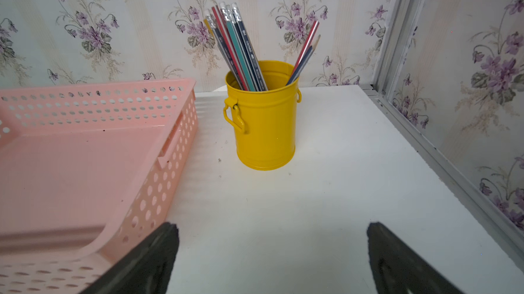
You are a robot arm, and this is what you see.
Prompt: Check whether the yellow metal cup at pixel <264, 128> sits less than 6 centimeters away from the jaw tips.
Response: No.

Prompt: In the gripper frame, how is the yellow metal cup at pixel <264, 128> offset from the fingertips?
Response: Left 0.5 centimeters, down 2.9 centimeters, forward 15.0 centimeters.

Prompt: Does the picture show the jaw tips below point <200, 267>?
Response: No.

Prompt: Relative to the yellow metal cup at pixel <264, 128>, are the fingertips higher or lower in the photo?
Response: Lower.

